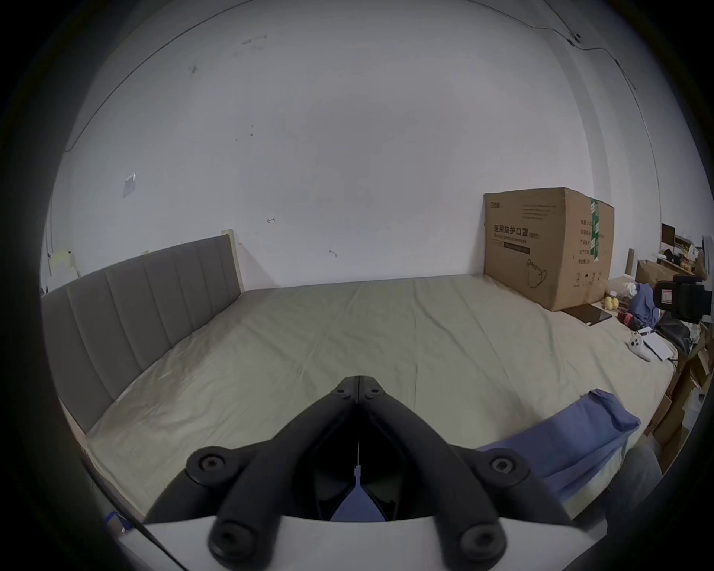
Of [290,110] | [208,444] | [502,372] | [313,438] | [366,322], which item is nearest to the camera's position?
[313,438]

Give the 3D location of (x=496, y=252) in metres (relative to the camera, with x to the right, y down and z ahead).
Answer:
(0.788, -0.193, 1.023)

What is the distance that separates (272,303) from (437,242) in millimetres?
946

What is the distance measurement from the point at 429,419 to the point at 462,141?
4.412ft

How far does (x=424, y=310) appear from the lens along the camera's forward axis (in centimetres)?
74.9

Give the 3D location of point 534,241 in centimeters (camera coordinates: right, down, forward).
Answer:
(78.1, -19.6, 70.5)

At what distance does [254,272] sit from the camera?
1177 millimetres

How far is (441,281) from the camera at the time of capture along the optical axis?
1065 mm

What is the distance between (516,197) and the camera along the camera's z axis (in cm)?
77.1

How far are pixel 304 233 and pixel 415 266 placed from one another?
0.652 metres

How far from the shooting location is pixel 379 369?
0.472 metres

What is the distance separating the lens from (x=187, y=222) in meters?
1.057

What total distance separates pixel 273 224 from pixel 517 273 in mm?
1315

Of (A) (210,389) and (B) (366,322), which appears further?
(B) (366,322)

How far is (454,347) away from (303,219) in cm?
96.0

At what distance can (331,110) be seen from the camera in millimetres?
893

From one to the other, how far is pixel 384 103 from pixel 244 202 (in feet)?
3.207

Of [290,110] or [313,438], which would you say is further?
[290,110]

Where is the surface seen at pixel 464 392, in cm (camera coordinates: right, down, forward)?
(22.1, 21.9, 36.5)

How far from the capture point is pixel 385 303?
84.6 centimetres

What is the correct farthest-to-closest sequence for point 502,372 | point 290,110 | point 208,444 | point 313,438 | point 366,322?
point 290,110 → point 366,322 → point 502,372 → point 208,444 → point 313,438

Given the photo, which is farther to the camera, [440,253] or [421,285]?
[440,253]

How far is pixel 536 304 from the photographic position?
2.266 ft
